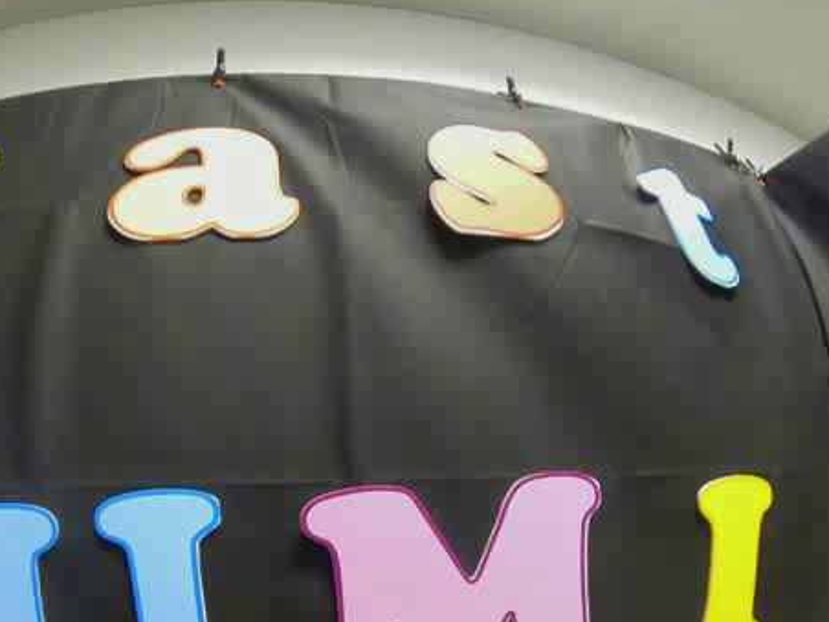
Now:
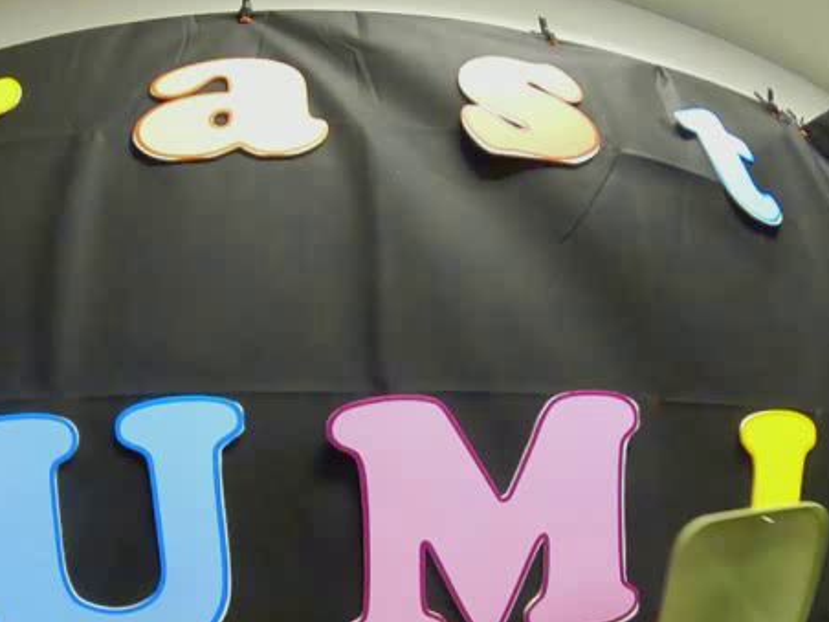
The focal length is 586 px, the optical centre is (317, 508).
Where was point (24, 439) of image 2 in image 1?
[4, 529]
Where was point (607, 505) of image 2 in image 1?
[571, 581]
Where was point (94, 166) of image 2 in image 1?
[68, 243]
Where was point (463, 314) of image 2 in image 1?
[430, 400]
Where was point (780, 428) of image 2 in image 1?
[737, 492]
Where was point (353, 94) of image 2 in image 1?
[324, 168]
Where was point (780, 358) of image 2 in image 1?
[737, 422]
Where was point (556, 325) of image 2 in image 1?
[522, 406]
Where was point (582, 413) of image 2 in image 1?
[546, 495]
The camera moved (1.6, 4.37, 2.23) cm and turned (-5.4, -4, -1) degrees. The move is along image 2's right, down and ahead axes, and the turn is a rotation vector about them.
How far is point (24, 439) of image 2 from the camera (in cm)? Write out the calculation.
Match in image 1: (4, 529)
Lens distortion: too large to triangulate
Estimated depth ≈ 55.2 cm
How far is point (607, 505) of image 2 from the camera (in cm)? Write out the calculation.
Match in image 1: (571, 581)
Lens distortion: too large to triangulate
Estimated depth ≈ 60.6 cm
